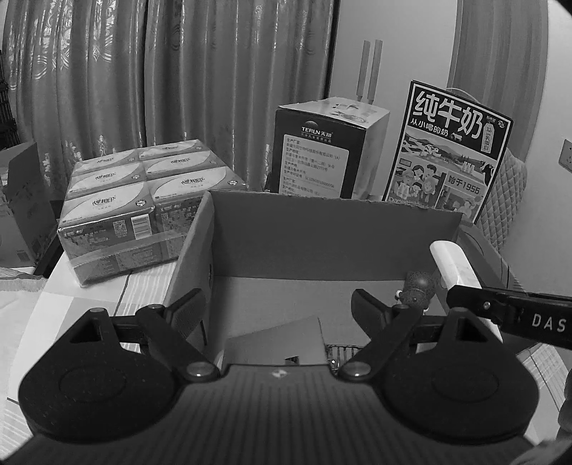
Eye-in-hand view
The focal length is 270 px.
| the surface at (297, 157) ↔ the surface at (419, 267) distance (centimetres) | 24 |
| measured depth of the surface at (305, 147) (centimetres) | 34 |
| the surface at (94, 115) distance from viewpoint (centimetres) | 102 |
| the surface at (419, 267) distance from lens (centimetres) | 35 |
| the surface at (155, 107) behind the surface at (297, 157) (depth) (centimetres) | 67 |
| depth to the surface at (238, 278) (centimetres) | 35 |
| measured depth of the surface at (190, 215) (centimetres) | 33 |
